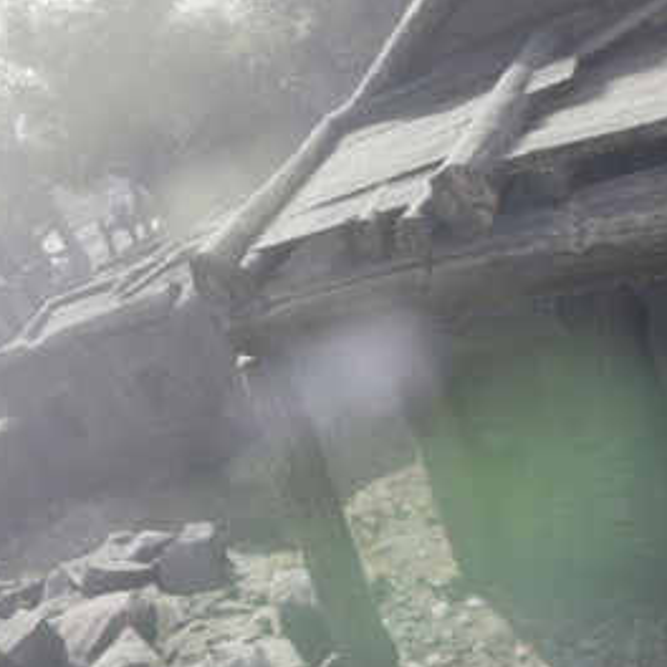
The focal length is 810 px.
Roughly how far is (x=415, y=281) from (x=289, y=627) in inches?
182

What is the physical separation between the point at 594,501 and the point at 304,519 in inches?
114

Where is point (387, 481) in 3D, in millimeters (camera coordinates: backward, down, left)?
(-11273, 1959, -698)

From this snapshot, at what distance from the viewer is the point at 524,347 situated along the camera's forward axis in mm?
7506

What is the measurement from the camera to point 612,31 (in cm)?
555

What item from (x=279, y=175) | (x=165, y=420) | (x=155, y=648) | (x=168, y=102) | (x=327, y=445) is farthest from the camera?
(x=168, y=102)

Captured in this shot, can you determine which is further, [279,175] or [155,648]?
[155,648]

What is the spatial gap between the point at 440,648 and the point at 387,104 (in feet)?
16.7

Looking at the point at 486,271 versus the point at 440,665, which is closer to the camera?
the point at 486,271

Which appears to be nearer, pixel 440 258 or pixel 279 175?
pixel 440 258

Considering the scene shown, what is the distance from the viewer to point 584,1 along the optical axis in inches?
239

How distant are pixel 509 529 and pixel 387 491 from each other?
278cm

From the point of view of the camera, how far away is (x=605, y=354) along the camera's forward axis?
708 centimetres

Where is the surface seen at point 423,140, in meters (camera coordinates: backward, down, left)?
(-5.85, -1.42, -0.64)

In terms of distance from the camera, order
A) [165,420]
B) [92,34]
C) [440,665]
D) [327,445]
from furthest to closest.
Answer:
1. [92,34]
2. [165,420]
3. [327,445]
4. [440,665]

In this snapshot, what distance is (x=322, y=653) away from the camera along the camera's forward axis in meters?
8.19

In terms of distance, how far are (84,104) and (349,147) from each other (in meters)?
25.8

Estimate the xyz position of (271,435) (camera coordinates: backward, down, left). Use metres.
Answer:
(-6.47, 0.78, 0.51)

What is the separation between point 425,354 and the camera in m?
7.98

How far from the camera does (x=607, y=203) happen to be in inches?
173

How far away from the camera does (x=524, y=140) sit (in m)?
4.91

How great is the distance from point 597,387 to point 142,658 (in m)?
4.67

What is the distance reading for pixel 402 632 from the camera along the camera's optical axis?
8.34 meters
